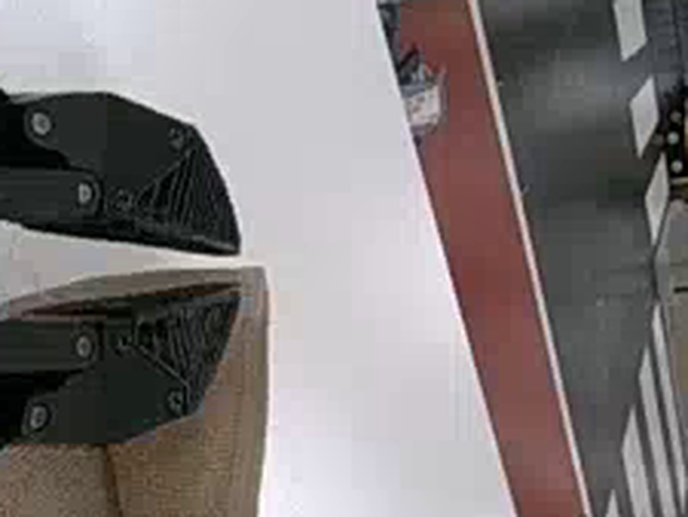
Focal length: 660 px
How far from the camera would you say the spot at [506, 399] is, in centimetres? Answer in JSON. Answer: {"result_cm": 276.2}
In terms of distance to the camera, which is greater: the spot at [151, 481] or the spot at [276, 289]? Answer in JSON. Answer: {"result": "spot at [276, 289]"}
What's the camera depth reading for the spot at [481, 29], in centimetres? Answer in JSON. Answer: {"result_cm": 294.6}
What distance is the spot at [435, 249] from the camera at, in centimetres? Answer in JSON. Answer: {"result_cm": 48.0}
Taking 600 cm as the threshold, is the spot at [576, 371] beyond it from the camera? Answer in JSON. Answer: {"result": false}
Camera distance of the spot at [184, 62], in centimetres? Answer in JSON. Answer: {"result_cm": 31.0}
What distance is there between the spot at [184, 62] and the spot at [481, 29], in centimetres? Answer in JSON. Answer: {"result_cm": 288.8}
